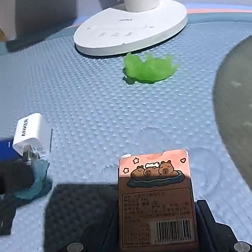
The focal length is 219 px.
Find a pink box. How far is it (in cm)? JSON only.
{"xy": [156, 200], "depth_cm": 10.6}
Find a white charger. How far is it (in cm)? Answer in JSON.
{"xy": [31, 134], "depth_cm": 15.2}
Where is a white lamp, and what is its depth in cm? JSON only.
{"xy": [131, 19], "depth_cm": 24.7}
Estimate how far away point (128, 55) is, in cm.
18.8
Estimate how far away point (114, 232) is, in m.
0.094
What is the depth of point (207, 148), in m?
0.146
